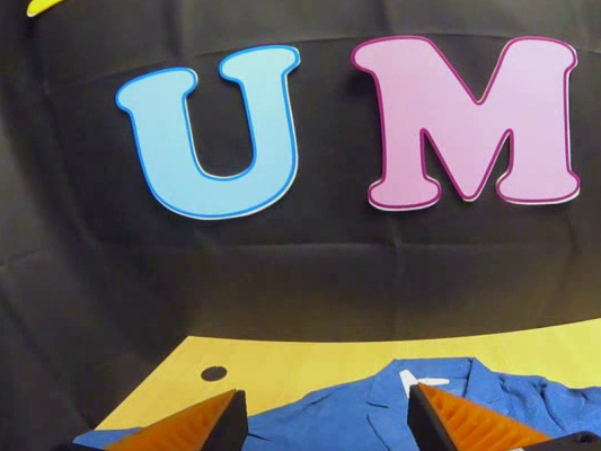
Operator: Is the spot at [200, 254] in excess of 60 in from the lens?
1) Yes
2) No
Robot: 2) No
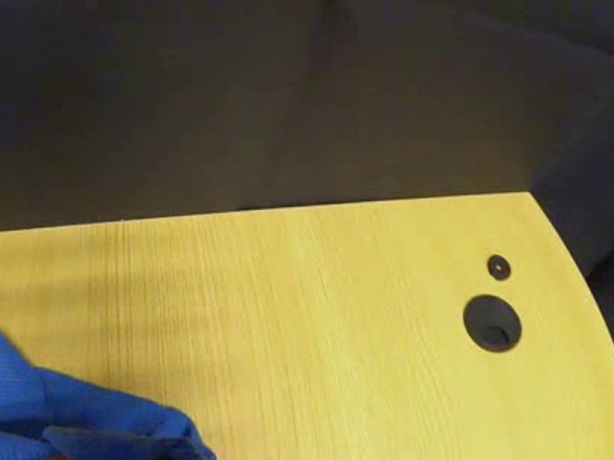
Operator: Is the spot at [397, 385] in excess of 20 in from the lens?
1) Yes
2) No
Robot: 2) No
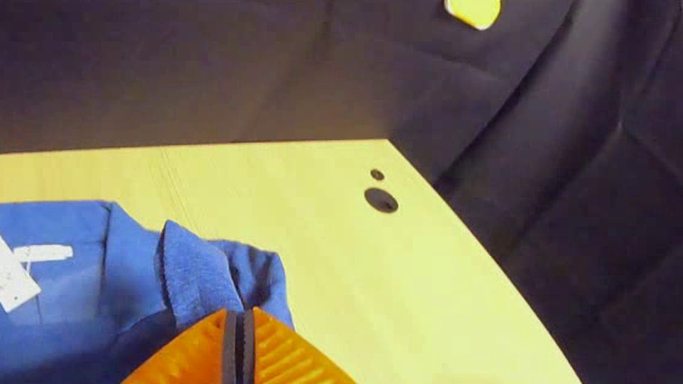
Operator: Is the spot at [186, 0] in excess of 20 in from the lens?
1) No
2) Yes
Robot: 1) No
